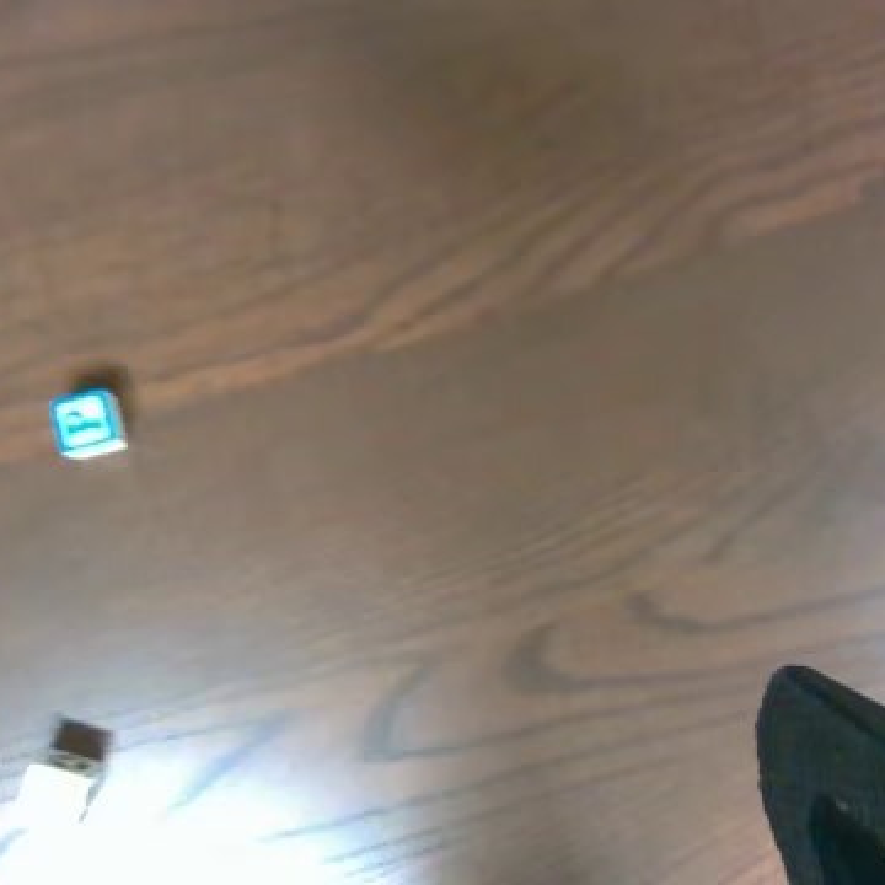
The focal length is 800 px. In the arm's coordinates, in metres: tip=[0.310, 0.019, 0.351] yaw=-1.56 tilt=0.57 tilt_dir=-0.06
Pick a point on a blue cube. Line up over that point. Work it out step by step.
Blue cube: pixel (87, 421)
Where the gripper would land: (330, 591)
Error right in the picture: about -0.131 m
Error up in the picture: about 0.090 m
Picture right, in the arm's axes = (cos(yaw), sin(yaw)) = (cos(-1.56), sin(-1.56)) = (0.011, -1.000)
Picture up, in the arm's axes = (-sin(yaw), cos(yaw)) = (1.000, 0.011)
Move = error right * picture right + error up * picture up = -0.131 * (0.011, -1.000) + 0.090 * (1.000, 0.011) = (0.089, 0.132) m
Goal = tip + move = (0.310, 0.019) + (0.089, 0.132) = (0.399, 0.151) m
Length of the move = sqrt(0.089^2 + 0.132^2) = 0.159 m
Lined up to begin with (within 0.02 m)? 0.159 >= 0.02, so no
